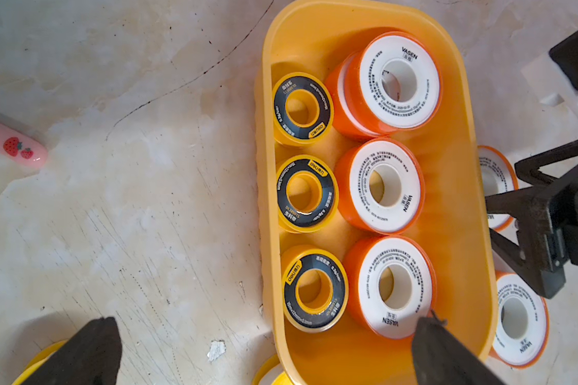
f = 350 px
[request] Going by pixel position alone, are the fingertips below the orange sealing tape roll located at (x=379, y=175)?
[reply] Yes.
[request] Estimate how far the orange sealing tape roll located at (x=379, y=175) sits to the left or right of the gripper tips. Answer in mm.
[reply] I'd say 104 mm to the right.
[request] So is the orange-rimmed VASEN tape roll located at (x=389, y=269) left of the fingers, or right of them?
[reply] Right, that's it.
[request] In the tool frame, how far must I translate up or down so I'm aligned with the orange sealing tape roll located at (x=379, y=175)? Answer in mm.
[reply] The up/down offset of the orange sealing tape roll located at (x=379, y=175) from the tool axis, in the gripper's own frame, is 64 mm down.
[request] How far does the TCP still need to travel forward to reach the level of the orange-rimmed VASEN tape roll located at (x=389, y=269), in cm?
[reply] Around 14.2 cm to go.
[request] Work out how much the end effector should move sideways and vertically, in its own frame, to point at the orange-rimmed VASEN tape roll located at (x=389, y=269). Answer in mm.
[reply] The gripper should go 107 mm to the right and 118 mm down.
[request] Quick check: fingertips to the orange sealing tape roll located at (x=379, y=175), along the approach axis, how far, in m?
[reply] Approx. 0.188 m.
